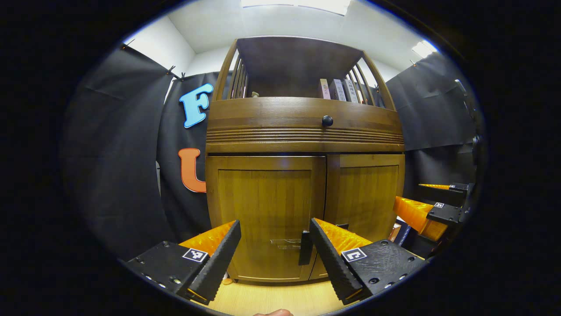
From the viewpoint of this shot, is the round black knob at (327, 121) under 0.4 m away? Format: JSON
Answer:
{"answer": true}
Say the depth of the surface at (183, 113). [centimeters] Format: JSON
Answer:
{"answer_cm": 70.9}
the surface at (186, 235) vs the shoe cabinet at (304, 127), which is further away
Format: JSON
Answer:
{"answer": "surface at (186, 235)"}
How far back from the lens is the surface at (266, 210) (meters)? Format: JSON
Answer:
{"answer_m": 0.290}
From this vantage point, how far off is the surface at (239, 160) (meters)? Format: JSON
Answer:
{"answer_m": 0.285}
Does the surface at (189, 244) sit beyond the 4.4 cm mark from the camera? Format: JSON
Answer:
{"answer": true}
